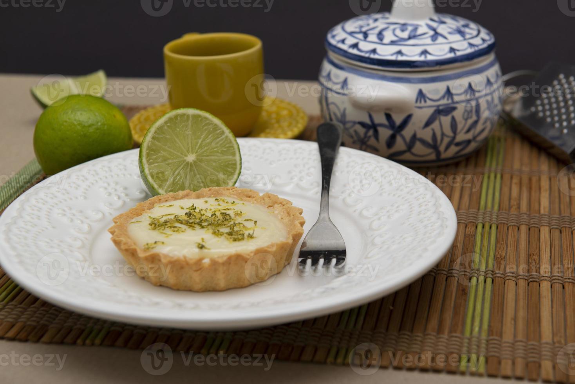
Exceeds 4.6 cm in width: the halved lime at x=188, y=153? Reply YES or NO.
YES
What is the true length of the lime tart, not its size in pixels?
about 9.7 cm
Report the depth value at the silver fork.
about 48.0 cm
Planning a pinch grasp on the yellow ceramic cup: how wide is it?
about 5.9 cm
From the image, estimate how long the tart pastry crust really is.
about 8.8 cm
